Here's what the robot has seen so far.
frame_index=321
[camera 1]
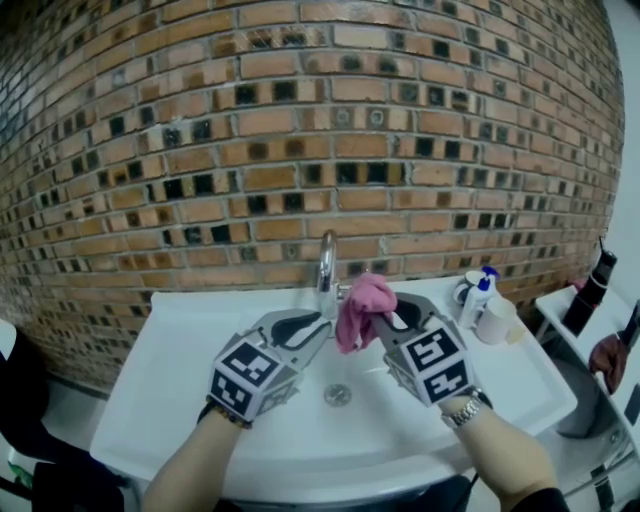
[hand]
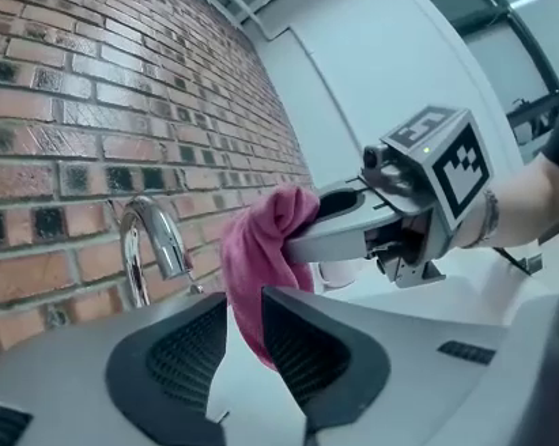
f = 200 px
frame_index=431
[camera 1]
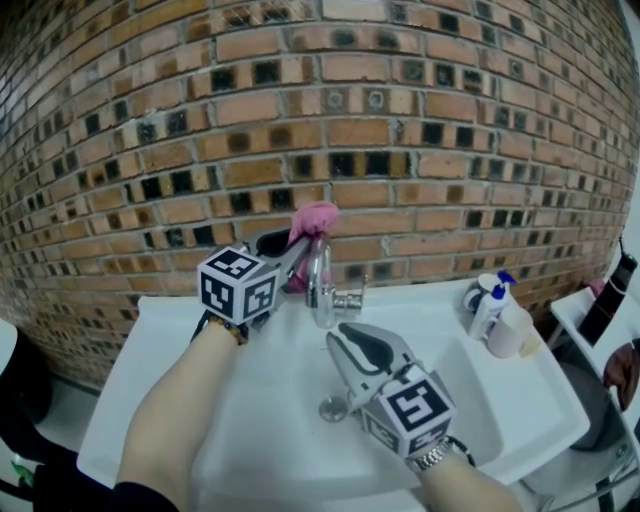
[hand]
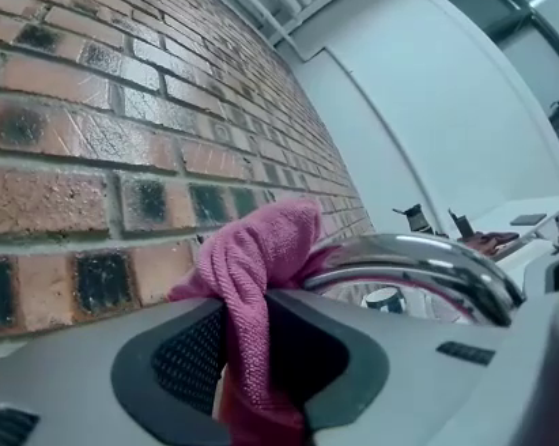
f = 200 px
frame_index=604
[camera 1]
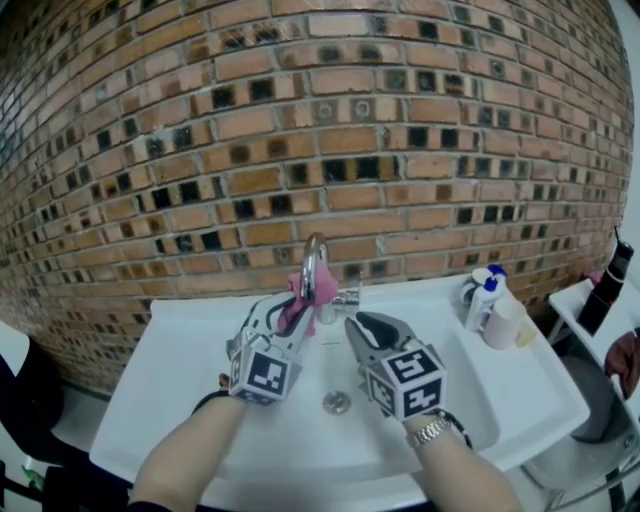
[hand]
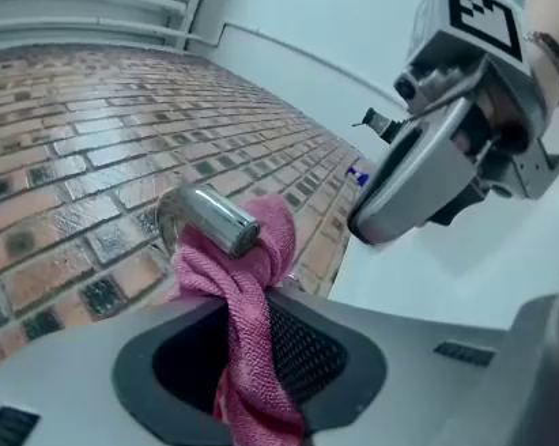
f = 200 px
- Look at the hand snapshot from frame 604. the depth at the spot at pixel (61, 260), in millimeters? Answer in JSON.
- {"estimate_mm": 170}
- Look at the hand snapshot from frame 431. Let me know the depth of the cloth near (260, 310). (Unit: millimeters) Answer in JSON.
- {"estimate_mm": 104}
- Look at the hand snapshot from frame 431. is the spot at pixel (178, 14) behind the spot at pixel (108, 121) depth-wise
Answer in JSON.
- {"estimate": true}
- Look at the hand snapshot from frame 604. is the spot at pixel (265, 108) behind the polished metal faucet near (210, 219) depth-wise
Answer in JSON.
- {"estimate": true}
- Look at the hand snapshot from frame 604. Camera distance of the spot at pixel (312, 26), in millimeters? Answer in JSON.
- {"estimate_mm": 1010}
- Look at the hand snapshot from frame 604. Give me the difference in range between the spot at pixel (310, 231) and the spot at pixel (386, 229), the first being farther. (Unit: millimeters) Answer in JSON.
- {"estimate_mm": 351}
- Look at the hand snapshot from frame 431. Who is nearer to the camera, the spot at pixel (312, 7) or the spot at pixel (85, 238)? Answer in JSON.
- {"estimate": "spot at pixel (85, 238)"}
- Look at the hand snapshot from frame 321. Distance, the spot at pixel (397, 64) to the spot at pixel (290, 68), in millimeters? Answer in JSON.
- {"estimate_mm": 809}
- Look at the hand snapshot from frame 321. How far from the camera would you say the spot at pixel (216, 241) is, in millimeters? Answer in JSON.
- {"estimate_mm": 454}
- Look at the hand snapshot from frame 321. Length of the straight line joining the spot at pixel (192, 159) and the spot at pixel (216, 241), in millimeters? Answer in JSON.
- {"estimate_mm": 204}
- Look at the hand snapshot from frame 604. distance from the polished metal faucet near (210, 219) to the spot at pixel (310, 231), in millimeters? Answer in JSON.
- {"estimate_mm": 381}
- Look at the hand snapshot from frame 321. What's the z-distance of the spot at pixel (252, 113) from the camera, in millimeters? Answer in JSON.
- {"estimate_mm": 846}
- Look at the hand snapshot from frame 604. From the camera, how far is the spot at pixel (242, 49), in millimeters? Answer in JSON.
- {"estimate_mm": 1263}
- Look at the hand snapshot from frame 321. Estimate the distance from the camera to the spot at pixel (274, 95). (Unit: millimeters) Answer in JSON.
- {"estimate_mm": 1318}
